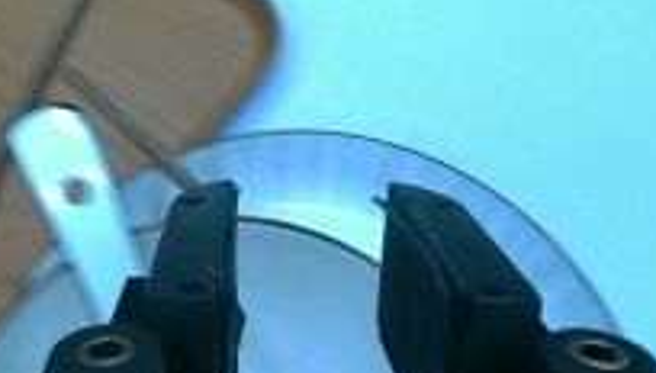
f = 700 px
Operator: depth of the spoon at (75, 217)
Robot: About 14.4 cm.
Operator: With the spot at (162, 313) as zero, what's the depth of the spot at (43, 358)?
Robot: About 7.0 cm.
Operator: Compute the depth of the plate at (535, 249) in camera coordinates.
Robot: About 22.2 cm.
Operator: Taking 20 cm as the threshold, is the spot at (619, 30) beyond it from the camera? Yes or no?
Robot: Yes.
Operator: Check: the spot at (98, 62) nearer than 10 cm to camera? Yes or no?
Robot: No.
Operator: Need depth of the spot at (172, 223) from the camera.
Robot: About 9.0 cm.
